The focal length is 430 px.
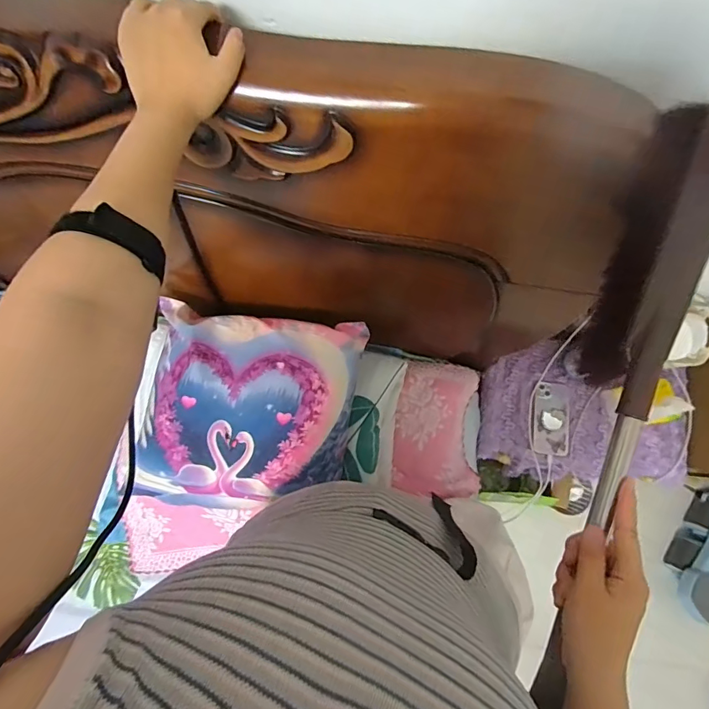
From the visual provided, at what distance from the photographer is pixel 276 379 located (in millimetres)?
663

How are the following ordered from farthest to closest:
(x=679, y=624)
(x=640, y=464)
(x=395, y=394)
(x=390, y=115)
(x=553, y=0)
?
1. (x=679, y=624)
2. (x=640, y=464)
3. (x=395, y=394)
4. (x=553, y=0)
5. (x=390, y=115)

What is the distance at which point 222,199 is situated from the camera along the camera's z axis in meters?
0.57

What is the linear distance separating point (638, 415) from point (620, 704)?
23.4 centimetres

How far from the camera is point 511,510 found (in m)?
1.05

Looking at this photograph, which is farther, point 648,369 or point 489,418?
point 489,418

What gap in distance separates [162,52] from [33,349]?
29.9cm

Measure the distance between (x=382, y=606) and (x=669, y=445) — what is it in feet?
3.33

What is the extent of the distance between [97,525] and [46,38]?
91.3cm

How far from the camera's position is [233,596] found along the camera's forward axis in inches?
9.34

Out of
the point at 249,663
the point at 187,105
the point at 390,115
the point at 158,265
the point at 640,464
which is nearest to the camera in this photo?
the point at 249,663

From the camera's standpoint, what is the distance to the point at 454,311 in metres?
0.83

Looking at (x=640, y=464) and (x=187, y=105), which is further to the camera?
(x=640, y=464)

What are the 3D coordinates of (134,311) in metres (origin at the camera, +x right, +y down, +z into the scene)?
(-0.155, -0.031, 0.305)

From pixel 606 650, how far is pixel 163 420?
0.63 meters

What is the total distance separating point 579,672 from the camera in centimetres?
35.1

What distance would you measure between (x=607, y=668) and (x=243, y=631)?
31.2cm

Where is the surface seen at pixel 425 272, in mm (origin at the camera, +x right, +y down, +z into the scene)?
(125, -145, 769)

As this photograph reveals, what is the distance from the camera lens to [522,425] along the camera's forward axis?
3.208 feet

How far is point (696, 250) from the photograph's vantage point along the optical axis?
396 millimetres

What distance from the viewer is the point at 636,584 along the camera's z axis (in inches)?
14.08

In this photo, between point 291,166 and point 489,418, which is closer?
point 291,166

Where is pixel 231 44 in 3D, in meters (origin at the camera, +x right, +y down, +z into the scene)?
(-0.116, -0.291, 0.407)
